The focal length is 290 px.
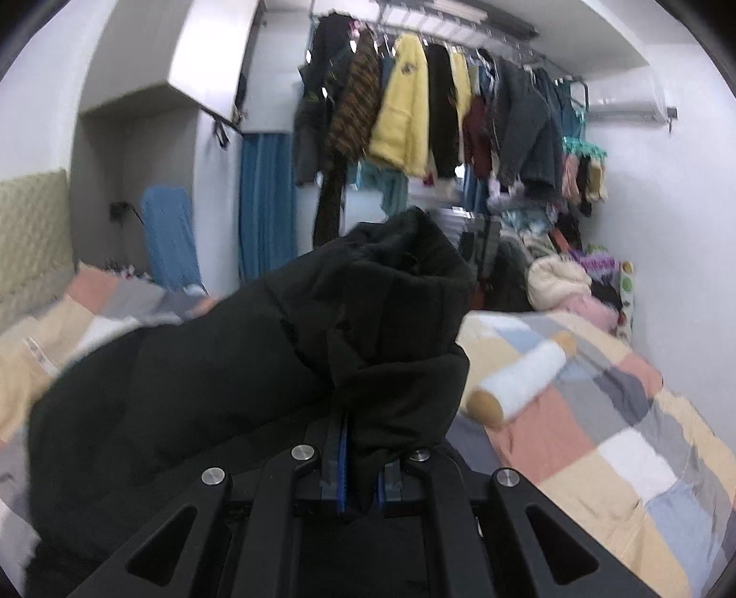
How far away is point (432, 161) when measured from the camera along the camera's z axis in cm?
103.1

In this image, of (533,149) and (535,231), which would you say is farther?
(535,231)

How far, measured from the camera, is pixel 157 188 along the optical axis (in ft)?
2.42

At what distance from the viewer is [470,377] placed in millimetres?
515

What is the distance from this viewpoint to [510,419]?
1.223 ft

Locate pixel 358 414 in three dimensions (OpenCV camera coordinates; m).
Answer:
(-0.003, 0.039, 0.092)

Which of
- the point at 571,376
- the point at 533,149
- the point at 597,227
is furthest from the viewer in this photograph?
the point at 597,227

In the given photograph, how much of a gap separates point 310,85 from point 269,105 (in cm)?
72.9

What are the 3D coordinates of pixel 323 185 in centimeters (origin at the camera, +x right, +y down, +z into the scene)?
(-19.0, -49.8, 120.2)

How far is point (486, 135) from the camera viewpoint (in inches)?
50.95

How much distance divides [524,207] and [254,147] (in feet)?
6.08

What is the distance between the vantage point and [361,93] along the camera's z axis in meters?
0.88

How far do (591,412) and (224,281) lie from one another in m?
1.81

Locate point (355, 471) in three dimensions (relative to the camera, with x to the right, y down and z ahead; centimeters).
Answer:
(-0.4, 5.9, 8.7)

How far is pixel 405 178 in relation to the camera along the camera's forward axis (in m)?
1.51

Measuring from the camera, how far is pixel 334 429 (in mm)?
88

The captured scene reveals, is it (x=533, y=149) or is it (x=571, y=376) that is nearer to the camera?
(x=571, y=376)

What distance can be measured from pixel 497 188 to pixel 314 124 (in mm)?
1327

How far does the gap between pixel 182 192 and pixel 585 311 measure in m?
2.00

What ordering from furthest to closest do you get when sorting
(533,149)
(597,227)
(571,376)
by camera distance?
(597,227), (533,149), (571,376)

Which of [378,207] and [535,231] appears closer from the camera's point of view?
[535,231]

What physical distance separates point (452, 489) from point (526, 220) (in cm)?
203.8

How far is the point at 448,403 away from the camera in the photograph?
0.09 metres
